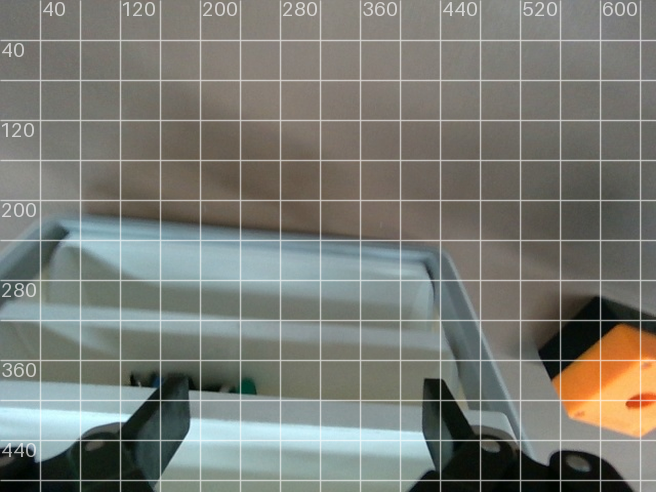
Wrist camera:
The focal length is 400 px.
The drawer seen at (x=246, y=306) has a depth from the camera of 30.2 cm.
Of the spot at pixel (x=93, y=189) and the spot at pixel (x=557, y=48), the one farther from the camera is the spot at pixel (x=93, y=189).
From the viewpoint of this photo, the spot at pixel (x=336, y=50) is 21.7 cm away.
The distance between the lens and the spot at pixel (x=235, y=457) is 17.4 cm.
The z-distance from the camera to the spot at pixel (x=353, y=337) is 22.7 cm.
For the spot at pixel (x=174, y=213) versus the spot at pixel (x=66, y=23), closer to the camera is the spot at pixel (x=66, y=23).
